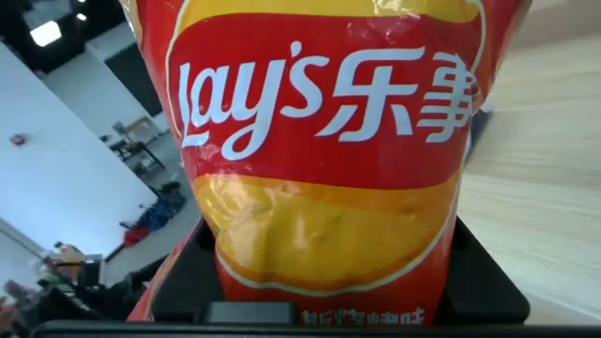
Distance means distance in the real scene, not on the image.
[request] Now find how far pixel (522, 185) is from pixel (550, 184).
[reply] Estimated: 0.020 metres.
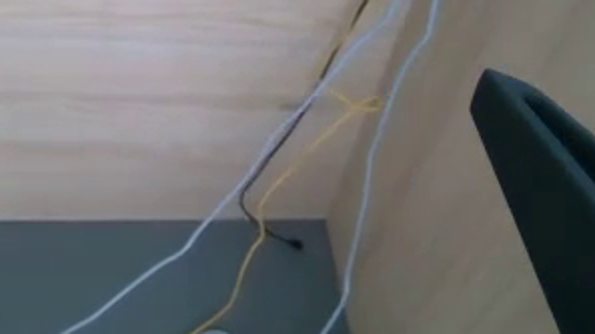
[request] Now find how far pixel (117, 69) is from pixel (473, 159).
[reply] Estimated: 0.465 metres.
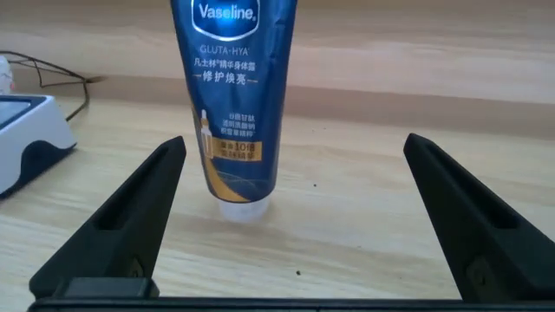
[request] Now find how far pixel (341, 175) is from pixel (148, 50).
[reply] Estimated: 0.496 metres.
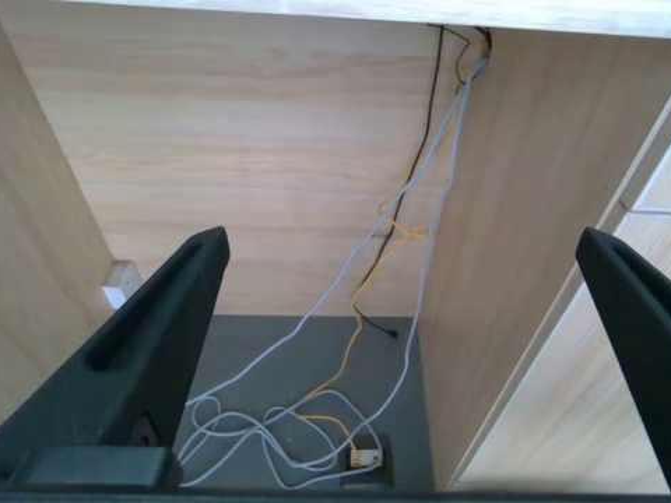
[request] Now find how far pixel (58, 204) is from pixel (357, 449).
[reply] Estimated: 0.748 metres.
